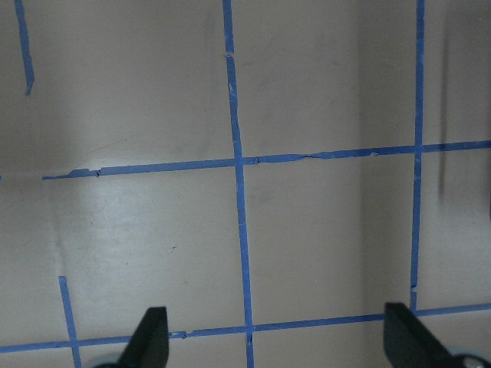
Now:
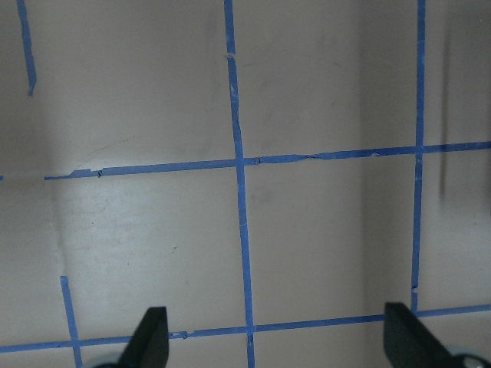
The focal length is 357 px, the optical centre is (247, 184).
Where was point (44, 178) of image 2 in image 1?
[43, 177]
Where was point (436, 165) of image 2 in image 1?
[436, 164]
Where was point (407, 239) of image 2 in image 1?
[406, 238]
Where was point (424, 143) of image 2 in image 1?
[423, 142]
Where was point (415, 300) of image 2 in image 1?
[414, 299]
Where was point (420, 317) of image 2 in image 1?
[419, 316]
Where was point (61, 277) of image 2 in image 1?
[60, 277]
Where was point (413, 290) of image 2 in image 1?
[412, 289]
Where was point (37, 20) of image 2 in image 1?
[35, 19]
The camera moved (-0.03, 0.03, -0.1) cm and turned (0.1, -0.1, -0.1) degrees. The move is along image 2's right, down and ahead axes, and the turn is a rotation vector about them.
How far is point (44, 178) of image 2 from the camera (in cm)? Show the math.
Same point in image 1: (43, 177)
Lens distortion: small
Without the rotation = (43, 177) rotated by (-0.1, 0.1, 0.1) degrees = (44, 177)
Disparity in y = 177 − 178 = -1 px, too small to triangulate
Depth ≈ 45.4 cm
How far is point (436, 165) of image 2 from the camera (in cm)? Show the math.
Same point in image 1: (436, 164)
Lens distortion: small
Without the rotation = (436, 164) rotated by (-0.1, 0.1, 0.1) degrees = (437, 165)
Disparity in x = 437 − 436 = 1 px, too small to triangulate
Depth ≈ 47.4 cm
